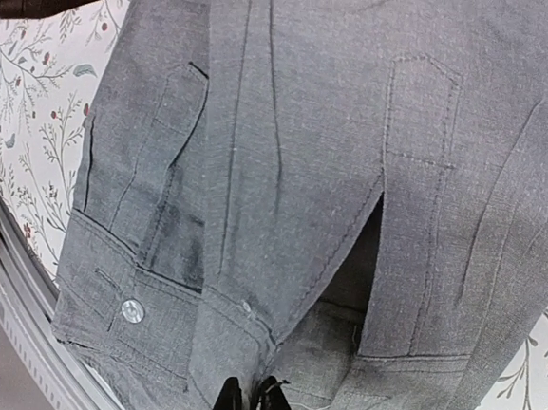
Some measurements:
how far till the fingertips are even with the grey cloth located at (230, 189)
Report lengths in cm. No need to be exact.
~6 cm
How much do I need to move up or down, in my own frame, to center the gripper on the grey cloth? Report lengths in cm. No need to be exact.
up by 4 cm
